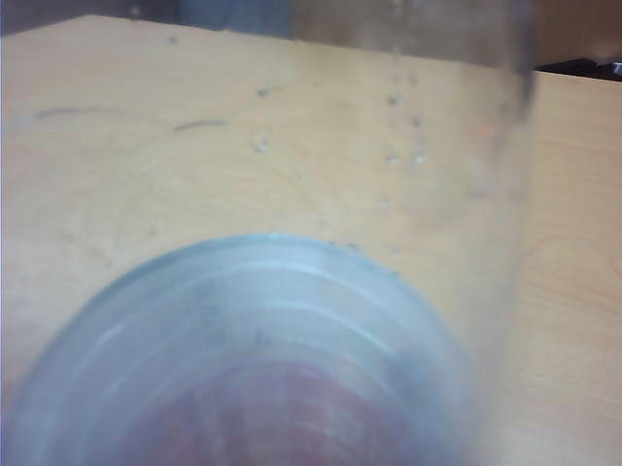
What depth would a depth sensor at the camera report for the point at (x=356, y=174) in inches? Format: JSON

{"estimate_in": 15.3}

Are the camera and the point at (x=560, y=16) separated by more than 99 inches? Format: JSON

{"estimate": false}

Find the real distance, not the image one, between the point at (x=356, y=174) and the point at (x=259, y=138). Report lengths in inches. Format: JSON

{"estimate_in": 4.4}

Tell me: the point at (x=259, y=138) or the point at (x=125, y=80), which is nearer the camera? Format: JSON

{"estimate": "point at (x=259, y=138)"}

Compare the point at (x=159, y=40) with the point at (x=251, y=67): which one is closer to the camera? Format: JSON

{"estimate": "point at (x=251, y=67)"}

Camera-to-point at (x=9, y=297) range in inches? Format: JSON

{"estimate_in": 10.1}

